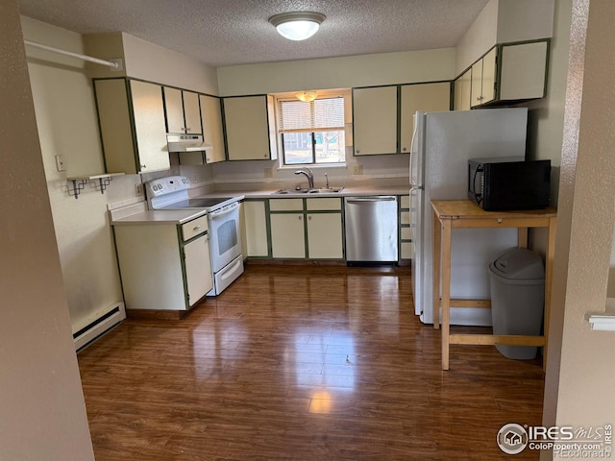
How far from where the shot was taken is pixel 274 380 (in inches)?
103

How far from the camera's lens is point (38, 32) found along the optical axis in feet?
9.49

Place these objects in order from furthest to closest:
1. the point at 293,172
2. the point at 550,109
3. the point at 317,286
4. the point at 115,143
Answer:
1. the point at 293,172
2. the point at 317,286
3. the point at 115,143
4. the point at 550,109

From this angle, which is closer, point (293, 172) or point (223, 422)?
point (223, 422)

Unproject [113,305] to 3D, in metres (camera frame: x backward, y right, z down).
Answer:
(-3.56, -1.64, 0.64)

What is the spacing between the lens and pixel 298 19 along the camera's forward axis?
3096 millimetres

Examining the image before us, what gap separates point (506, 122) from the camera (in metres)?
2.91

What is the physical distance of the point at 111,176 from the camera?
3.31m

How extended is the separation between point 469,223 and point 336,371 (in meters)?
1.23

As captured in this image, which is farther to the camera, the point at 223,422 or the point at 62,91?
the point at 62,91

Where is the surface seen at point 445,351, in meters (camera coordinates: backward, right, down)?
(-2.62, 0.86, 0.76)

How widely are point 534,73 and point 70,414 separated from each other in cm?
310

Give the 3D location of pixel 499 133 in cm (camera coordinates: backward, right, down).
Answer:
(-293, 133, -68)

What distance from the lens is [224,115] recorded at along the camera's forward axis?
509 centimetres

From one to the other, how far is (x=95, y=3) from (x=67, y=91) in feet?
2.51

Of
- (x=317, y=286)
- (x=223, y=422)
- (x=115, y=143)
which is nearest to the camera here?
(x=223, y=422)

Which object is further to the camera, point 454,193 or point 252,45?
point 252,45

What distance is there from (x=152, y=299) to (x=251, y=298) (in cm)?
90

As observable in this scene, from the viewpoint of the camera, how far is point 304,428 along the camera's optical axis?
2158 mm

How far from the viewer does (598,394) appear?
1.19 meters

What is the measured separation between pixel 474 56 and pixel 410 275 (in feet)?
7.12

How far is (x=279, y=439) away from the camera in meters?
2.09

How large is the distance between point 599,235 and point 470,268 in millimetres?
2074
